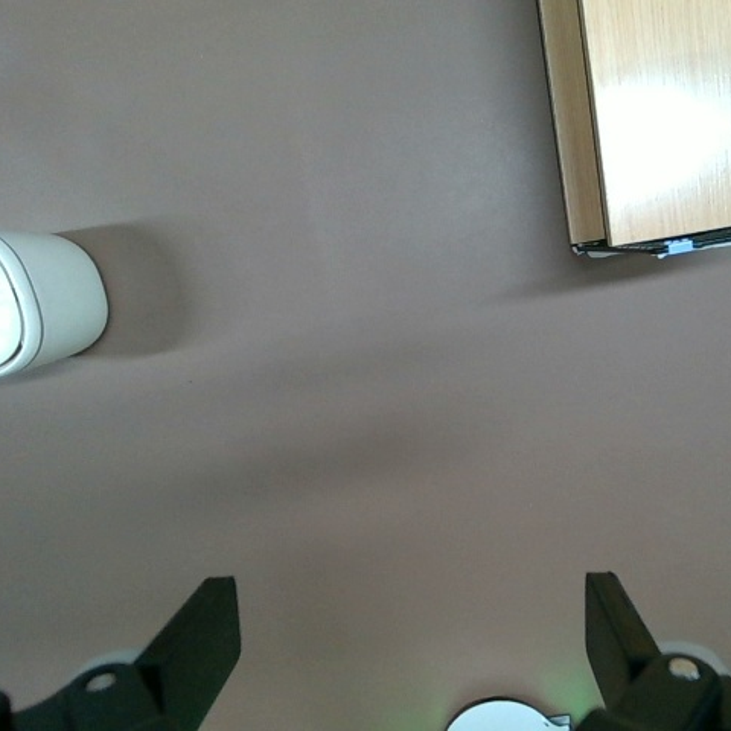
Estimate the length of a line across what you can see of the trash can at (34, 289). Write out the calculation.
True size: about 12.4 cm
Endpoints: (34, 233), (34, 366)
Size in the image = 366 - 233 = 133 px
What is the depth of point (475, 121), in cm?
58.8
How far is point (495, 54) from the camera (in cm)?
57.6
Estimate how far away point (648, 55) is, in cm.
44.7
